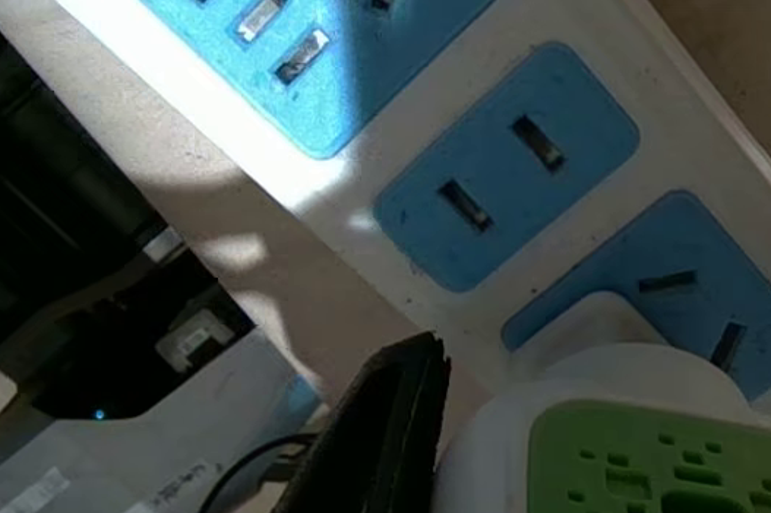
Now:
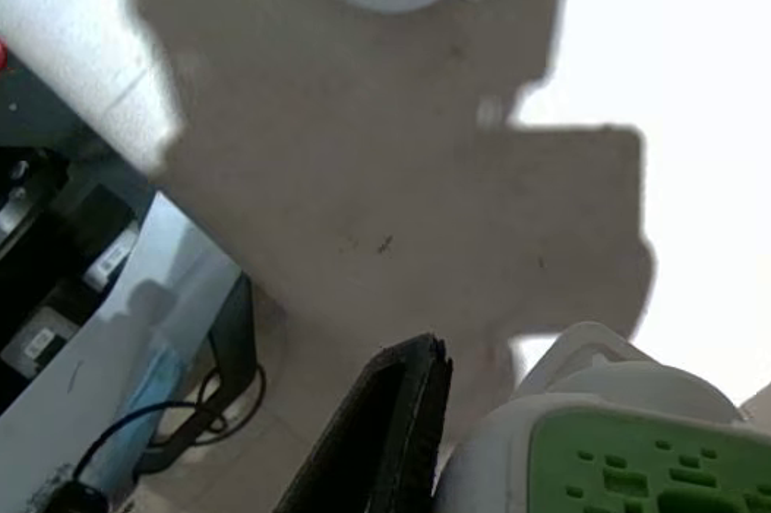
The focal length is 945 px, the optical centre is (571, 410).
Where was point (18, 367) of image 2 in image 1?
[170, 361]
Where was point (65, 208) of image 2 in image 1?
hidden
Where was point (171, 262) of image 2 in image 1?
hidden
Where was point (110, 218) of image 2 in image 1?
hidden
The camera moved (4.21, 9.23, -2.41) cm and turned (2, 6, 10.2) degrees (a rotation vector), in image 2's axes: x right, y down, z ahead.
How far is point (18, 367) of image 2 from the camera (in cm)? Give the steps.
Same point in image 1: (170, 361)
Lens distortion: small
Corrected for the turn = (170, 361) rotated by (-2, -6, -10.2) degrees = (48, 477)
Disparity in y = 477 - 367 = 110 px
Pixels from centre = 477 - 410 = 67 px
Depth = (focal length * move down - pixels from centre * move ahead) / disparity = (945 * 9.23 - 67 * (-2.41)) / 110 = (8722.35 - (-161.47)) / 110 = 8883.82 / 110 = 80.8 cm
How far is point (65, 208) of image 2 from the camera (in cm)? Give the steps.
Same point in image 1: hidden, so can't triangulate
Depth by eye ~ 79.7 cm
